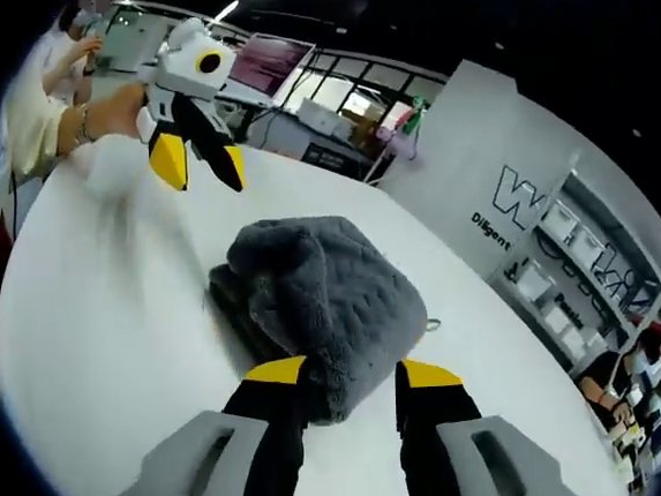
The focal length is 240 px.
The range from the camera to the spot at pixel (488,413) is 0.229 m.
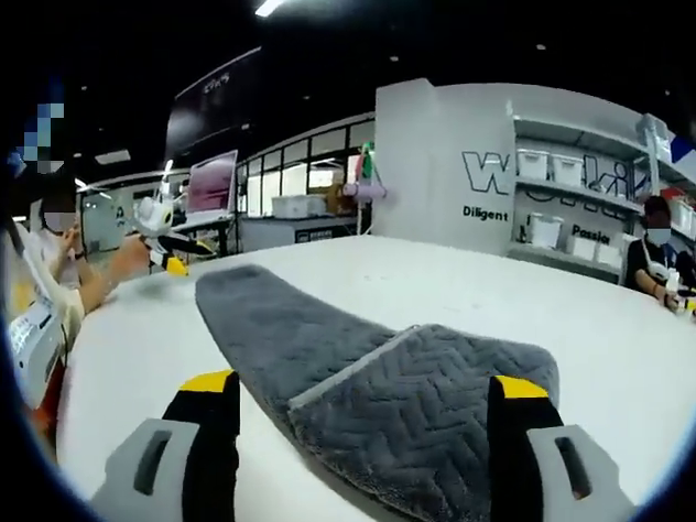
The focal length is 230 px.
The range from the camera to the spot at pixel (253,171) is 5.692 m.
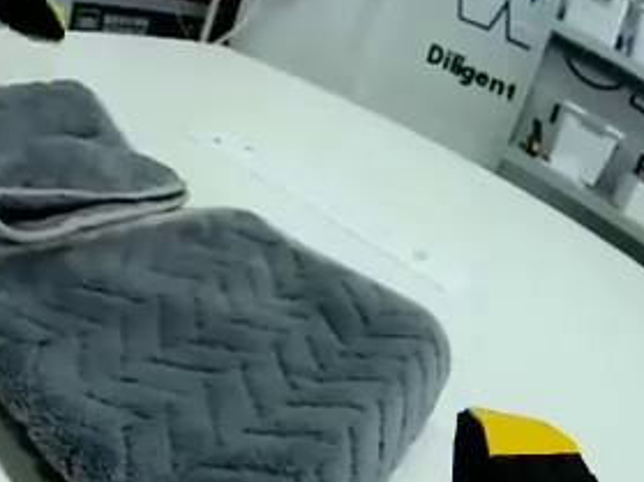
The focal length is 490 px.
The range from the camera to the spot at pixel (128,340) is 0.166 m.
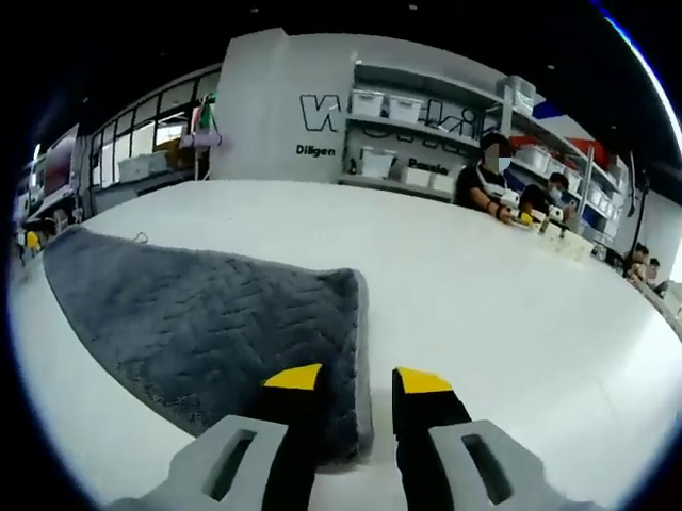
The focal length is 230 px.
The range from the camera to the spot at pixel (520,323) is 0.190 m.
